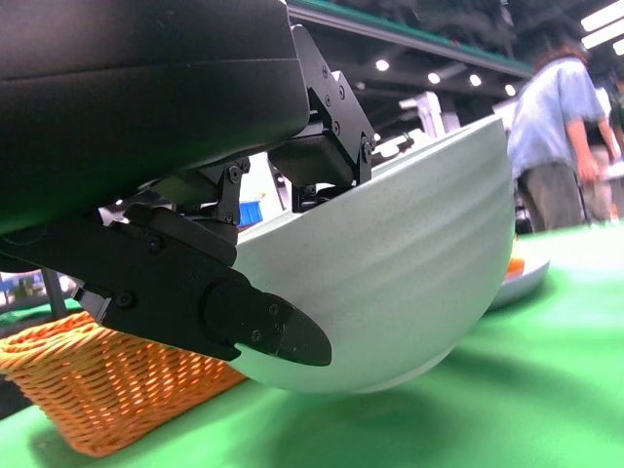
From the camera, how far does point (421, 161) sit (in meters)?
0.14

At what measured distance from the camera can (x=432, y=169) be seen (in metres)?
0.15

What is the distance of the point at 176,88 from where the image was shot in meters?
0.07

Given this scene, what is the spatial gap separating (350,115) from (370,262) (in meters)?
0.06

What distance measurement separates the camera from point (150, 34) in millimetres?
72

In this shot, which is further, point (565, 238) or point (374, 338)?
point (565, 238)

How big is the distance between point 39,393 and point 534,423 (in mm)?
281

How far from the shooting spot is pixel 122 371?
0.832 ft

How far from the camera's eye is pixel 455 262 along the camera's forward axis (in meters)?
0.17

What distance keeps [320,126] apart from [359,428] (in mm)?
157

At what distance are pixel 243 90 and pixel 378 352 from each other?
12.4cm

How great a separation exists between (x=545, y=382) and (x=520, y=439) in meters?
0.05

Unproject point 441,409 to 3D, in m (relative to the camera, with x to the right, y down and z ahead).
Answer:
(0.064, 0.091, 0.198)

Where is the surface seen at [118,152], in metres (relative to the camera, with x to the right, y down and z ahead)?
(-0.036, -0.015, 0.068)

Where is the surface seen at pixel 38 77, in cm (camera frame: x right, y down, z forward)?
(-4.6, -2.6, 6.2)

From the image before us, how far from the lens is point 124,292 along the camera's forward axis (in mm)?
91

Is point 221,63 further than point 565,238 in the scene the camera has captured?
No

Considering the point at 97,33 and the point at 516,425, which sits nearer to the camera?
the point at 97,33

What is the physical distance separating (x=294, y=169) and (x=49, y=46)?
0.10 meters

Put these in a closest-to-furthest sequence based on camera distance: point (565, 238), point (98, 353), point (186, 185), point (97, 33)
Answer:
1. point (97, 33)
2. point (186, 185)
3. point (98, 353)
4. point (565, 238)

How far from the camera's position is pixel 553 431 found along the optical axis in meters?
0.16

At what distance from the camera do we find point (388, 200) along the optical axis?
0.14 m

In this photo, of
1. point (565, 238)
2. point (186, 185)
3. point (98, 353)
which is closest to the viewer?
point (186, 185)
